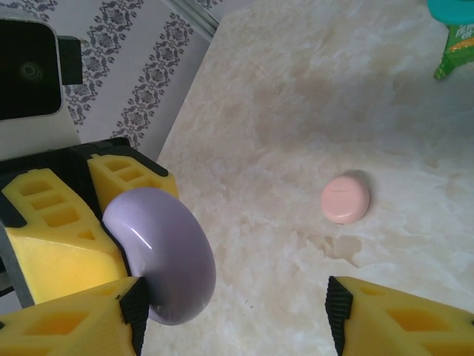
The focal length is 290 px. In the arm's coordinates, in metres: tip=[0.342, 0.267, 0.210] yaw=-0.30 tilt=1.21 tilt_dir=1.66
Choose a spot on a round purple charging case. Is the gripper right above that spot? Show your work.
Round purple charging case: at (164, 253)
Going straight down, the gripper lands at: (432, 336)
Offset right in the image ≈ -0.006 m
Offset up in the image ≈ 0.007 m
Image right, in the arm's axes = (cos(yaw), sin(yaw)) = (cos(-0.30), sin(-0.30)) = (0.955, -0.296)
Image up, in the arm's axes = (-sin(yaw), cos(yaw)) = (0.296, 0.955)
Move = offset right * image right + offset up * image up = -0.006 * (0.955, -0.296) + 0.007 * (0.296, 0.955) = (-0.004, 0.008) m
Goal = tip + move = (0.342, 0.267) + (-0.004, 0.008) = (0.338, 0.275) m
Length of the move = sqrt((-0.004)^2 + 0.008^2) = 0.009 m
Lined up (within 0.02 m)? 0.009 < 0.02, so yes
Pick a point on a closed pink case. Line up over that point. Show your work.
Closed pink case: at (345, 199)
Going straight down, the gripper lands at: (432, 336)
Offset right in the image ≈ -0.029 m
Offset up in the image ≈ 0.118 m
Image right, in the arm's axes = (cos(yaw), sin(yaw)) = (cos(-0.30), sin(-0.30)) = (0.955, -0.296)
Image up, in the arm's axes = (-sin(yaw), cos(yaw)) = (0.296, 0.955)
Move = offset right * image right + offset up * image up = -0.029 * (0.955, -0.296) + 0.118 * (0.296, 0.955) = (0.007, 0.121) m
Goal = tip + move = (0.342, 0.267) + (0.007, 0.121) = (0.349, 0.388) m
Length of the move = sqrt(0.007^2 + 0.121^2) = 0.121 m
Lined up before moving (within 0.02 m)? 0.121 >= 0.02, so no
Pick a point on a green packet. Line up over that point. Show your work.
Green packet: at (453, 51)
Going straight down, the gripper lands at: (432, 336)
Offset right in the image ≈ 0.099 m
Offset up in the image ≈ 0.217 m
Image right, in the arm's axes = (cos(yaw), sin(yaw)) = (cos(-0.30), sin(-0.30)) = (0.955, -0.296)
Image up, in the arm's axes = (-sin(yaw), cos(yaw)) = (0.296, 0.955)
Move = offset right * image right + offset up * image up = 0.099 * (0.955, -0.296) + 0.217 * (0.296, 0.955) = (0.159, 0.178) m
Goal = tip + move = (0.342, 0.267) + (0.159, 0.178) = (0.501, 0.445) m
Length of the move = sqrt(0.159^2 + 0.178^2) = 0.239 m
Lined up before moving (within 0.02 m)? 0.239 >= 0.02, so no
